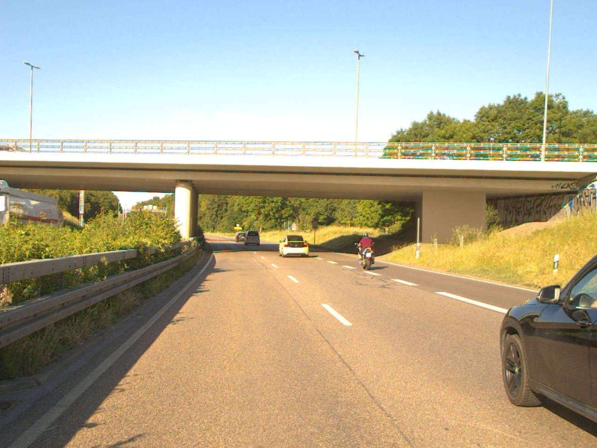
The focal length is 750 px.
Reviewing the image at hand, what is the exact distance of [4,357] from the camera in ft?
25.2

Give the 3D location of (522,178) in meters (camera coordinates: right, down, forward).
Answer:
(14.49, -2.78, 49.20)

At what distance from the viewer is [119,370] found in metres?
8.30

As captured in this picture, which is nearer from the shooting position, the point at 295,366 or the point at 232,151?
the point at 295,366

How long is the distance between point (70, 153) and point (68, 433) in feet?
177

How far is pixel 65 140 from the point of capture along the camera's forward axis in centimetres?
5746

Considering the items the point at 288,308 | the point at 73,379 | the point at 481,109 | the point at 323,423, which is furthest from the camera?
the point at 481,109

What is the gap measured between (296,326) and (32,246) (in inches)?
190

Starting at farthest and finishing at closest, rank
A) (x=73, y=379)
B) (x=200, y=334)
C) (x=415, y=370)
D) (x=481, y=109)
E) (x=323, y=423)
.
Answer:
1. (x=481, y=109)
2. (x=200, y=334)
3. (x=415, y=370)
4. (x=73, y=379)
5. (x=323, y=423)

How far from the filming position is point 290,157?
51.3m

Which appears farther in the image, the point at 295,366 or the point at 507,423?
the point at 295,366

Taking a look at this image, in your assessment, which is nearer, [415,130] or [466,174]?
[466,174]

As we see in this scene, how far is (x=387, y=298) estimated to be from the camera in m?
18.2

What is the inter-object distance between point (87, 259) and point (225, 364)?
399 centimetres

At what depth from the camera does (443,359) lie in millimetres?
9333

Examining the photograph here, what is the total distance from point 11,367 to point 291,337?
184 inches

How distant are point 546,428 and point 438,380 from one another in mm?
2082

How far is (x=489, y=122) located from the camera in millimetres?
78030

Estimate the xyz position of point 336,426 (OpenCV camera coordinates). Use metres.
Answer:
(0.31, 1.57, 6.09)

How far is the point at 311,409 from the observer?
256 inches

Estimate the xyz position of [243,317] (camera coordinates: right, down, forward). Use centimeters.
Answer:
(-103, 166, 1382)

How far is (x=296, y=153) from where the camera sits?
51306 millimetres

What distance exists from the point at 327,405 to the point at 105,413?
197cm
